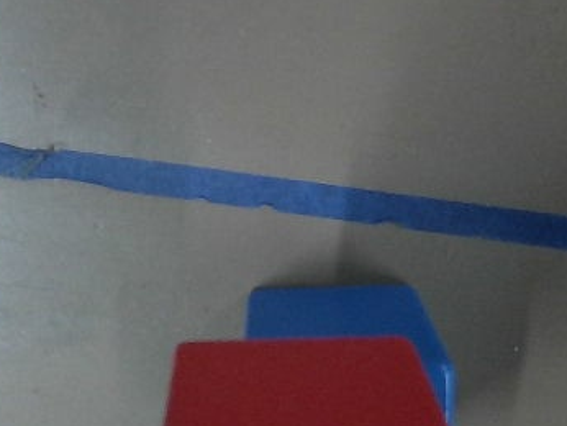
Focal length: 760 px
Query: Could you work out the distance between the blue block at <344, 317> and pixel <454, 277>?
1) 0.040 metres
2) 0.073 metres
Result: 1
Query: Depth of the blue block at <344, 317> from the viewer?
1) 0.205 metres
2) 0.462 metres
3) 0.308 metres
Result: 1
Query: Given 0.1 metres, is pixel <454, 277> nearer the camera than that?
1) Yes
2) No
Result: 2
